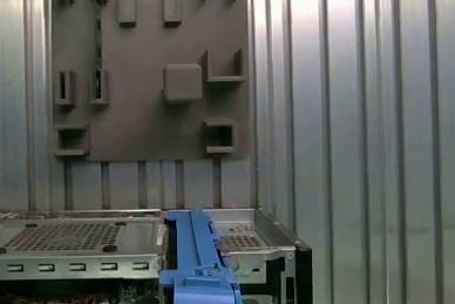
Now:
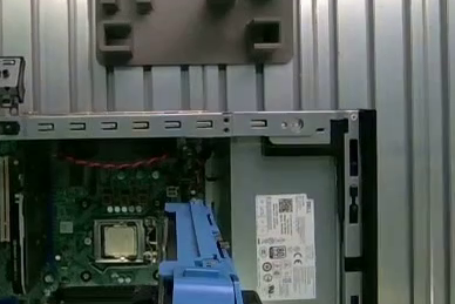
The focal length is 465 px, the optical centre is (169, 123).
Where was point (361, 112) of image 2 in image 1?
[298, 249]
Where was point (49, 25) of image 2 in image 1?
[8, 115]
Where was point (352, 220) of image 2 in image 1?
out of view
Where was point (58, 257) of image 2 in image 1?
out of view
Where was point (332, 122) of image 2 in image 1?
[268, 262]
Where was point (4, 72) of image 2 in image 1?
out of view
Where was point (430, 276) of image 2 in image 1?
out of view
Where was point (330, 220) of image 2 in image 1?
out of view
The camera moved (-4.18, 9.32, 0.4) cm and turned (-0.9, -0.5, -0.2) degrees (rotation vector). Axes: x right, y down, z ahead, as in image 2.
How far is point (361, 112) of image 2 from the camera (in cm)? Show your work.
Same point in image 1: (298, 249)
Lens distortion: small
With the camera's turn undone = (298, 249) rotated by (0.9, 0.5, 0.2) degrees = (301, 242)
Shift in y = 242 - 112 = 130 px
Pixels from centre = 242 - 123 = 119 px
Depth = (focal length * move down - pixels from centre * move ahead) / shift = (465 * 9.32 - 119 * 0.4) / 130 = (4333.8 - 47.6) / 130 = 4286.2 / 130 = 33.0 cm
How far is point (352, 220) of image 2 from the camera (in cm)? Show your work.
Same point in image 1: out of view, so can't triangulate
Depth by eye: about 32.7 cm
